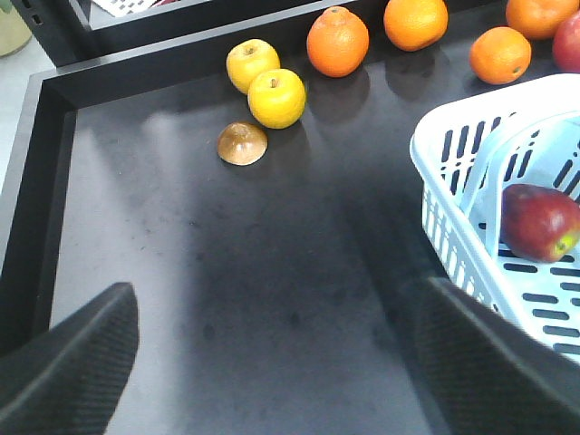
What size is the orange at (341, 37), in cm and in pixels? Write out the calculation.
Real size ~ 9.0 cm
Edges: (314, 65), (360, 19)
Size in the image = sqrt((360 - 314)**2 + (65 - 19)**2) = 65 px
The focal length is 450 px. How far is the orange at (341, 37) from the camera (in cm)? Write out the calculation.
Depth = focal length * real size / size in the image = 450 * 9.0 / 65 = 62.3 cm
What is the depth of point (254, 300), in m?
0.495
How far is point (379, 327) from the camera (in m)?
0.458
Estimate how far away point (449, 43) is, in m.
0.705
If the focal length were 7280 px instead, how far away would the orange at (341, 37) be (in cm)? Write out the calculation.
Depth = focal length * real size / size in the image = 7280 * 9.0 / 65 = 1008.0 cm
